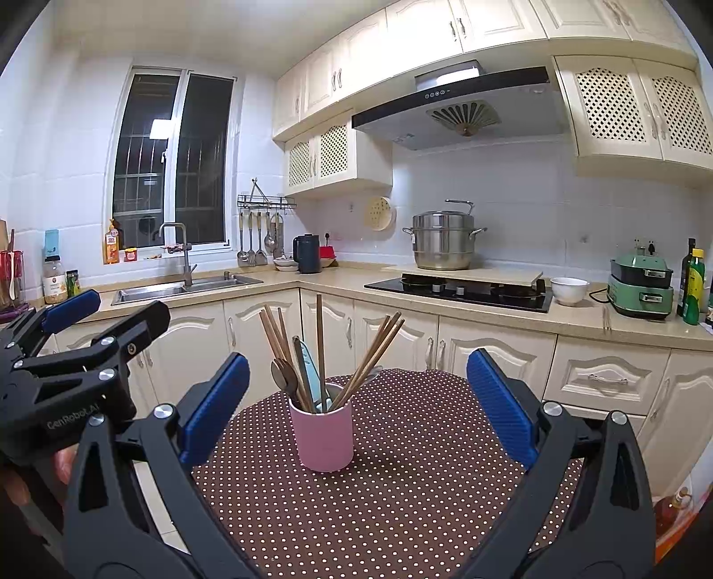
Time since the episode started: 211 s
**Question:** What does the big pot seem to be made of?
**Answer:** It looks like shiny metal, probably stainless steel.

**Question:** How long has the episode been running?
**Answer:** 211 seconds

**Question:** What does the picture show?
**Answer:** A gripper with blue pads reaches toward a round table with a utensil holder in a kitchen with cream cabinets.

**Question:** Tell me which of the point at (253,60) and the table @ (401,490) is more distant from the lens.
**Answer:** The point at (253,60)

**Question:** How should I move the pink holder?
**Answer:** Grip it gently around the sides and keep it upright so the utensils don't fall out.

